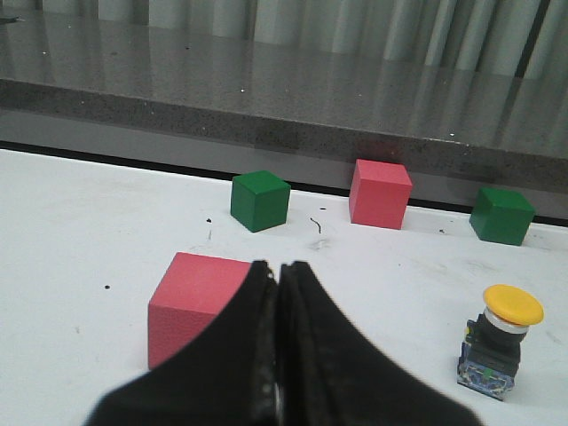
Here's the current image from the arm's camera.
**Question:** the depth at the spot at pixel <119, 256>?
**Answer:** 41.3 cm

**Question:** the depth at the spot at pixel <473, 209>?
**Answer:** 54.9 cm

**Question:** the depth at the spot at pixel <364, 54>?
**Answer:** 114.2 cm

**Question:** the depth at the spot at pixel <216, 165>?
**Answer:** 58.5 cm

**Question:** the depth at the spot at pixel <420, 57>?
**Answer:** 113.0 cm

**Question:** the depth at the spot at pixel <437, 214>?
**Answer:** 56.9 cm

